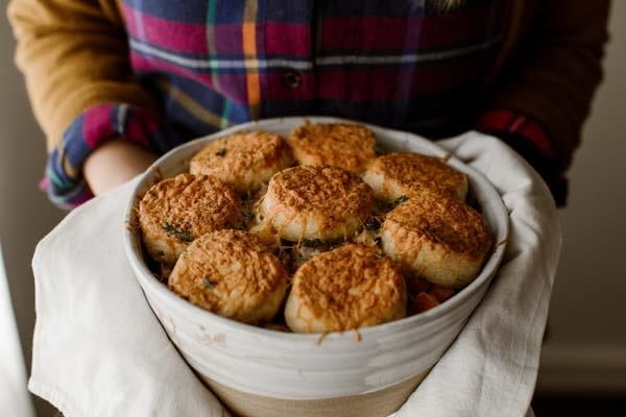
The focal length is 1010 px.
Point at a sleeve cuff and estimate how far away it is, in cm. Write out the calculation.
Pixel: (89, 140)
Edge pixels: (42, 188), (146, 108)
Size in the image = √((146 − 42)² + (188 − 108)²) = 131 px
Real size ≈ 10.4 cm
Distance = focal length × real size ÷ size in the image = 1010 × 10.4 ÷ 131 = 80.2 cm
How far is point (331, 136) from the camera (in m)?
0.71
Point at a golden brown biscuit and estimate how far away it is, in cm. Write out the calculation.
Pixel: (345, 291)
Edge pixels: (286, 304), (402, 279)
Size in the image = √((402 − 286)² + (304 − 279)²) = 119 px
Real size ≈ 6.9 cm
Distance = focal length × real size ÷ size in the image = 1010 × 6.9 ÷ 119 = 58.6 cm
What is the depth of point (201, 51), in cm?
77.7
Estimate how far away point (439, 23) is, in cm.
76.5
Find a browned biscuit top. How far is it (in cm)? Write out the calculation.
Pixel: (231, 276)
Edge pixels: (177, 262), (284, 291)
Size in the image = √((284 − 177)² + (291 − 262)²) = 111 px
Real size ≈ 6.5 cm
Distance = focal length × real size ÷ size in the image = 1010 × 6.5 ÷ 111 = 59.1 cm
